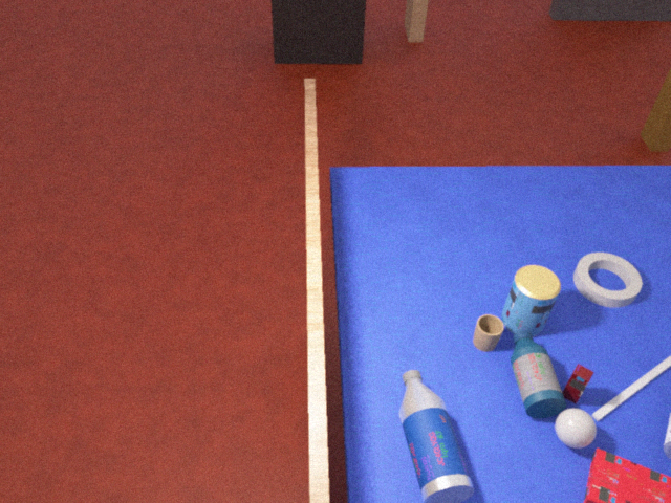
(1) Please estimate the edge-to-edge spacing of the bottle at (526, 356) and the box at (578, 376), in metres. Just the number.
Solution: 0.013
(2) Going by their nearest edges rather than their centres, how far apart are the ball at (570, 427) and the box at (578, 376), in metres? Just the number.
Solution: 0.032
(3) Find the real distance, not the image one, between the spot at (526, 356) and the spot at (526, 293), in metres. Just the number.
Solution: 0.100
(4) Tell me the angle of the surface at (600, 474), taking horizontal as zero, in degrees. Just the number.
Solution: 0
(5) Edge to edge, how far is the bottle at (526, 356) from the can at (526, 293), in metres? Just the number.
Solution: 0.016
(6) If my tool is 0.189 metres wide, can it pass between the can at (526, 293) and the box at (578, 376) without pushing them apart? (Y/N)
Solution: N
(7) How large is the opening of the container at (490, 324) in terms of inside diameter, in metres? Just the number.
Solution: 0.038
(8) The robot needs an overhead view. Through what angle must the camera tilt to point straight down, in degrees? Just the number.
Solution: 44
